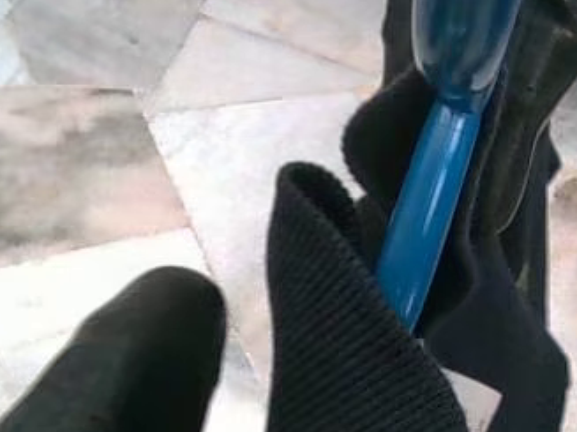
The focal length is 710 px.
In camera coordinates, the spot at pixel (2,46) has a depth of 1.259 m.
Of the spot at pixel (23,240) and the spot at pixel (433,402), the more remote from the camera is the spot at pixel (23,240).
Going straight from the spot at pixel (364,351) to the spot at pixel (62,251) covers 0.979 m.
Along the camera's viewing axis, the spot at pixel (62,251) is 1.010 m out.
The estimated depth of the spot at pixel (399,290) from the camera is 0.103 m.
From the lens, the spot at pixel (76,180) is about 1.080 m away.
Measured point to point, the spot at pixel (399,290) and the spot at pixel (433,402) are 0.025 m apart.
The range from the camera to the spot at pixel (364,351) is 0.082 m.
